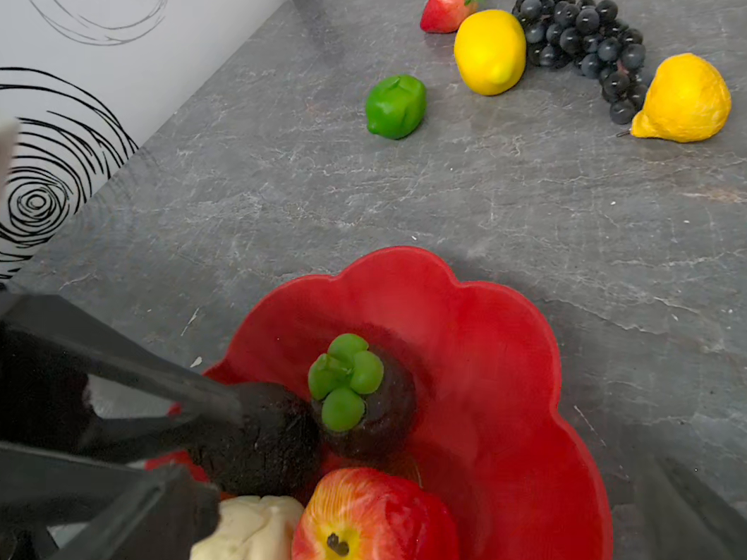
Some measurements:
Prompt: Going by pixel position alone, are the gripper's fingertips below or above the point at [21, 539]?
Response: above

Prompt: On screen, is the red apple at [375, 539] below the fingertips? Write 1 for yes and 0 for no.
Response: 1

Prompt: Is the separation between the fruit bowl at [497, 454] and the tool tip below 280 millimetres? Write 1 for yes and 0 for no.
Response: 1

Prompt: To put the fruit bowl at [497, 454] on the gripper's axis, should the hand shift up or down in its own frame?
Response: down

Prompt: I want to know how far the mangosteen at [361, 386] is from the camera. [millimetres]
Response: 250

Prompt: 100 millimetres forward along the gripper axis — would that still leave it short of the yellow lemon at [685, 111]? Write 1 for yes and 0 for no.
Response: 1

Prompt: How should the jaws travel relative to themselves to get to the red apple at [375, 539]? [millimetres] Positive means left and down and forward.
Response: +14, +111, +54

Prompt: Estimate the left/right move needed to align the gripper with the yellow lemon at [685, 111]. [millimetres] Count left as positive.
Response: -182

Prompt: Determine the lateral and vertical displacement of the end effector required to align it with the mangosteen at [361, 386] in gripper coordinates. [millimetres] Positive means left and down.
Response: +26, +102

